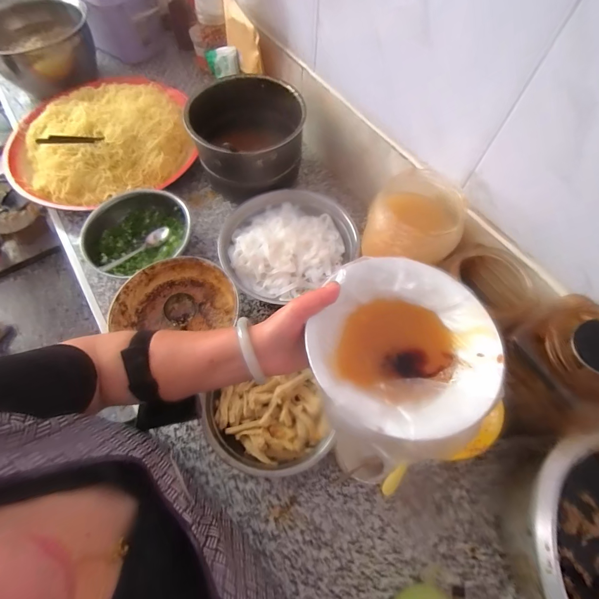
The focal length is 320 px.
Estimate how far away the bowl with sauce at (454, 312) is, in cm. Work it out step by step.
Edge pixels: (305, 348), (502, 348)
True span across the line of sight ~ 20.9 cm
Span in pixels = 502 - 305 = 197 px
Depth = focal length * true span / span in pixels = 320 * 20.9 / 197 = 33.9 cm
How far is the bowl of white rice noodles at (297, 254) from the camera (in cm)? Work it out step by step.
Edge pixels: (217, 247), (360, 247)
True span across the line of sight ~ 28.2 cm
Span in pixels = 360 - 217 = 143 px
Depth = focal length * true span / span in pixels = 320 * 28.2 / 143 = 63.1 cm
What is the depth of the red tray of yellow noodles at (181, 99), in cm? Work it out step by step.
Edge pixels: (1, 163), (185, 106)
True span across the line of sight ~ 44.4 cm
Span in pixels = sqrt((185 - 1)**2 + (163 - 106)**2) = 193 px
Depth = focal length * true span / span in pixels = 320 * 44.4 / 193 = 73.6 cm
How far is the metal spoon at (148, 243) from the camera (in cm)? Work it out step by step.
Edge pixels: (98, 267), (170, 231)
True span across the line of sight ~ 15.8 cm
Span in pixels = sqrt((170 - 98)**2 + (267 - 231)**2) = 80 px
Depth = focal length * true span / span in pixels = 320 * 15.8 / 80 = 63.2 cm
